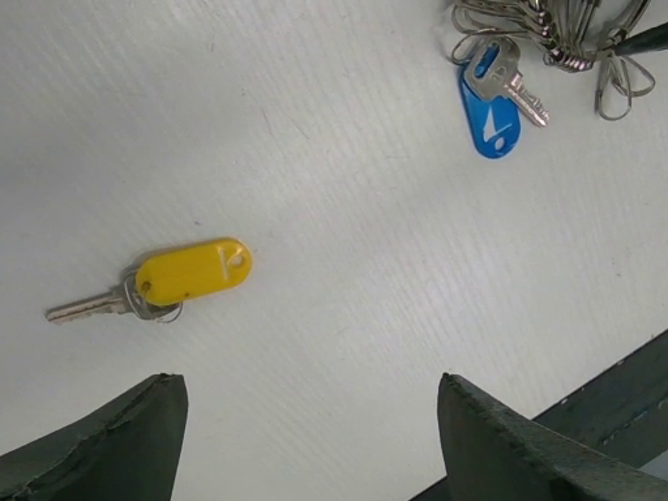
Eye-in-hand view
right of the claw: the yellow-orange key at [187, 273]? (yes/no)
=> No.
Approach-axis distance from fingertips to the yellow-orange key at [187, 273], please. Use centimeters. Reply in plain English.
=> 8.4 centimetres more.
